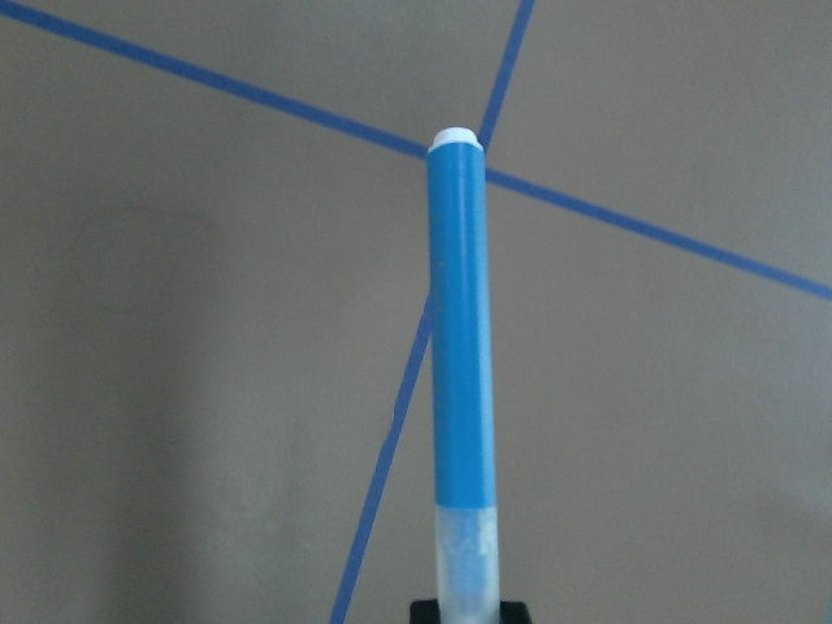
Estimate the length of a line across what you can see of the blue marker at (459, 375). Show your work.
True size ≈ 1.4 cm
Opposite edges: (433, 376), (490, 375)
Size in pixels = √((490 − 433)² + (376 − 375)²) = 57 px
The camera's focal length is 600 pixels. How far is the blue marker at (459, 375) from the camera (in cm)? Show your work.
Distance from the camera = focal length × true size ÷ size in pixels = 600 × 1.4 ÷ 57 = 14.7 cm
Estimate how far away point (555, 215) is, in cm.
43.7
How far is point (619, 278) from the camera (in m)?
0.45
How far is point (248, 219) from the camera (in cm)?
39.3
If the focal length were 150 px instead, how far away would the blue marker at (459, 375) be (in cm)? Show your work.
Distance from the camera = focal length × true size ÷ size in pixels = 150 × 1.4 ÷ 57 = 3.7 cm
